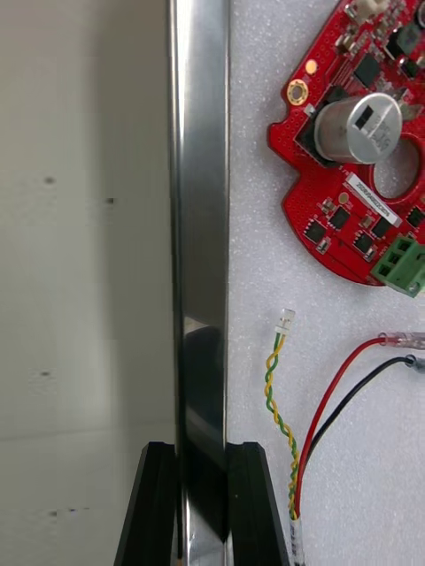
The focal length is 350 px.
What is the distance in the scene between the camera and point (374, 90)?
0.131 meters

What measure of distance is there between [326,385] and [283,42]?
0.469 feet

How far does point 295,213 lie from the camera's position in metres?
0.138

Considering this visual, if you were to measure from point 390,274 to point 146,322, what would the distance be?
0.103 m

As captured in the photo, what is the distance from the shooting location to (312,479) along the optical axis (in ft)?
0.579

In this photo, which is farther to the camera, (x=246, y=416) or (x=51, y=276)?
(x=246, y=416)

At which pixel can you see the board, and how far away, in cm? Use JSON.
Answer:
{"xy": [362, 142], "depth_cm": 12.1}

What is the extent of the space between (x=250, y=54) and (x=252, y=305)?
0.092m

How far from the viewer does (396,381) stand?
0.175m

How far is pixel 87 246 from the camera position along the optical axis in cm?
12.4

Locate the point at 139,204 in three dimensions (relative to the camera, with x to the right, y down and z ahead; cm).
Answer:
(-2.3, -2.8, 12.5)

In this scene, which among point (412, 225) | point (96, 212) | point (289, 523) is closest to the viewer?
point (96, 212)

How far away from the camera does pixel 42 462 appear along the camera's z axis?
0.139m

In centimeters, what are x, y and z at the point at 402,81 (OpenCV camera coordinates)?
(7.6, -7.8, 13.3)

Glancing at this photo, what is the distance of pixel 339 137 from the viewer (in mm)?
121

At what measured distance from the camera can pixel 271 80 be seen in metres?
0.124

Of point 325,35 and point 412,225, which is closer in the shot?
point 325,35

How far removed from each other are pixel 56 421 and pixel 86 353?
0.031 metres
